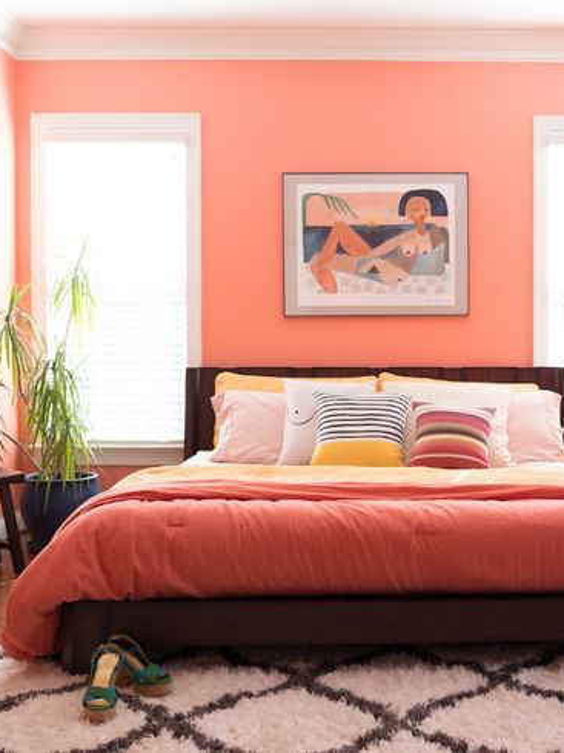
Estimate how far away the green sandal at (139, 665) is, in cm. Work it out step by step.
Endpoints: (109, 638), (168, 693)
Physical size ≈ 24.6 cm
Size in pixels = sqrt((168 - 109)^2 + (693 - 638)^2) = 81 px
Focal length ≈ 870 px
Distance = focal length * physical size / size in pixels = 870 * 24.6 / 81 = 264.2 cm
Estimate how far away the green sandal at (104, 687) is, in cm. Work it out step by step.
Endpoints: (111, 643), (95, 722)
Physical size ≈ 22.9 cm
Size in pixels = sqrt((111 - 95)^2 + (722 - 643)^2) = 81 px
Distance = focal length * physical size / size in pixels = 870 * 22.9 / 81 = 246.0 cm
